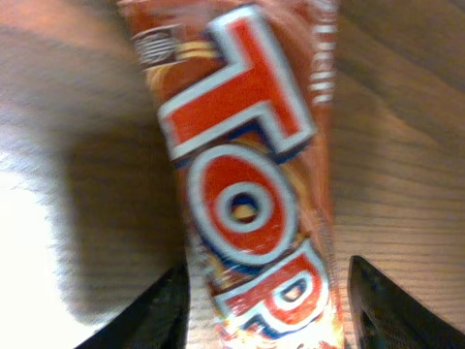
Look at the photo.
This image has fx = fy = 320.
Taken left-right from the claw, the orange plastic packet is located 0.4 centimetres left.
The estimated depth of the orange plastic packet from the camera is 6.5 centimetres.
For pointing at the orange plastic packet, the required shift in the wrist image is up.
